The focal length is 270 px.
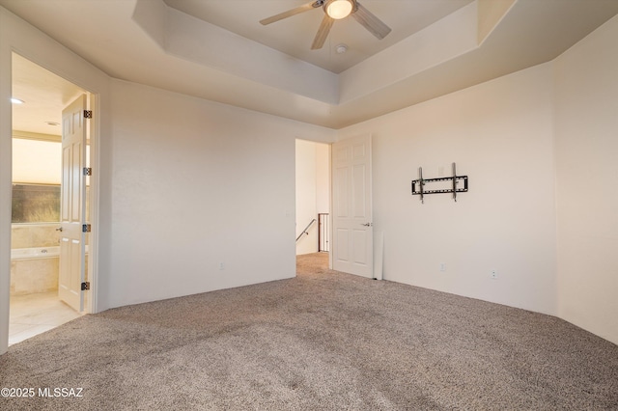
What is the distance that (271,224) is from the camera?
4590 mm

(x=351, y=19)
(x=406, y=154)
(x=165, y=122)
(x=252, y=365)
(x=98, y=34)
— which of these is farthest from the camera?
(x=406, y=154)

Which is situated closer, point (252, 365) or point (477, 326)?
point (252, 365)

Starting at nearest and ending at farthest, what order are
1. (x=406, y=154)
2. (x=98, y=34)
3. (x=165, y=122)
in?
(x=98, y=34), (x=165, y=122), (x=406, y=154)

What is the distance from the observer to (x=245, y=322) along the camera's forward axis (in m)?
2.83

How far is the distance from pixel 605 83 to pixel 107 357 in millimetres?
4845

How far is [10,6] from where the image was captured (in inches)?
83.3

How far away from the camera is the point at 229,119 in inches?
165

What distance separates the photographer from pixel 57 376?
1907 millimetres

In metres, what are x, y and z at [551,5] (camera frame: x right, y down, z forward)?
(1.89, -1.56, 2.12)

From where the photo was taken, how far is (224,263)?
4098 mm

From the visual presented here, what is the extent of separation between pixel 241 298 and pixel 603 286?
149 inches

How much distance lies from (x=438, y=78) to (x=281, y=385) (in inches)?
142

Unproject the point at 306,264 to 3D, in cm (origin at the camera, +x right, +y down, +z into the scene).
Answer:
(-5, 127, 582)

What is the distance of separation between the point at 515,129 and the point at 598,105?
29.4 inches

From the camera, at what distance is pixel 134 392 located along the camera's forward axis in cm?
173

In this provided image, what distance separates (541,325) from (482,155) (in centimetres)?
200

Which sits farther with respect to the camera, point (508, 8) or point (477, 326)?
point (477, 326)

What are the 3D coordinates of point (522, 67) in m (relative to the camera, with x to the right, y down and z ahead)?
(2.43, -1.57, 3.09)

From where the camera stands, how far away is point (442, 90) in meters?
3.67

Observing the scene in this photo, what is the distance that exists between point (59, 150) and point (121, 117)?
347 cm

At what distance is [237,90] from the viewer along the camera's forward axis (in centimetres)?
363
